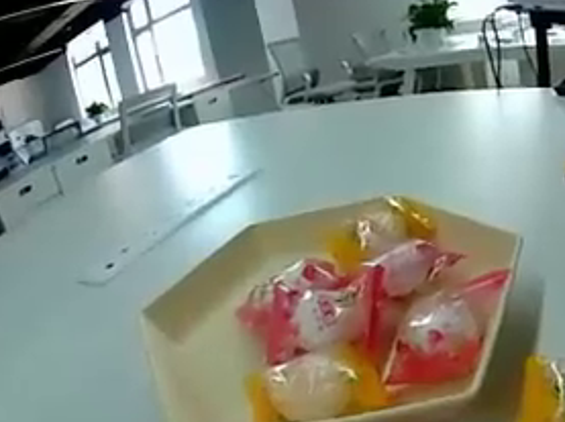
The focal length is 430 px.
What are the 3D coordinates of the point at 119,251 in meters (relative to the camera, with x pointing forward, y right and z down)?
(0.459, -0.185, 0.042)

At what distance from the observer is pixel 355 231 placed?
0.894 feet

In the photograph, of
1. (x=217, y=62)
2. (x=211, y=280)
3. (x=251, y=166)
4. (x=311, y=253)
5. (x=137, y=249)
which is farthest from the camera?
(x=217, y=62)

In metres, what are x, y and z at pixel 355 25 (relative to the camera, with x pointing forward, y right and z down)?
(4.356, 0.718, -2.037)

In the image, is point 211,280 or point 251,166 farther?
point 251,166

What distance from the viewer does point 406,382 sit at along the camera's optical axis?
0.530ft

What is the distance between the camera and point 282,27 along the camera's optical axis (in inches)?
162.87

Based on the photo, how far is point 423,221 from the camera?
0.852ft

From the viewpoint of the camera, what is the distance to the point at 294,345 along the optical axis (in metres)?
0.20

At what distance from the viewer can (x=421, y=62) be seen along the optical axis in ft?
7.08

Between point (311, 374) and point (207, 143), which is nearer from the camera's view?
point (311, 374)

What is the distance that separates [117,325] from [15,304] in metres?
0.21

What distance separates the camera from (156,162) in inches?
36.36

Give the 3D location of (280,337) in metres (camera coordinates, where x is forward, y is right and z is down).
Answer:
(0.206, -0.002, 0.062)

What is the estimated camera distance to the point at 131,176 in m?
0.86

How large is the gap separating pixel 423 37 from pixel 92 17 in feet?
17.43

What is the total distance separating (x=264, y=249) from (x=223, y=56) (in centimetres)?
432.6

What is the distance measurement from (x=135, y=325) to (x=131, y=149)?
2401mm

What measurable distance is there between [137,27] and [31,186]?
14.430ft

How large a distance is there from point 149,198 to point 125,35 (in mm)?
6042

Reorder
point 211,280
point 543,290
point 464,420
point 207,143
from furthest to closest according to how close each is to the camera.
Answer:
point 207,143
point 211,280
point 543,290
point 464,420

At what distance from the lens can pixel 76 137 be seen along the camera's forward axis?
3681 mm

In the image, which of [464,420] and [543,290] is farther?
[543,290]
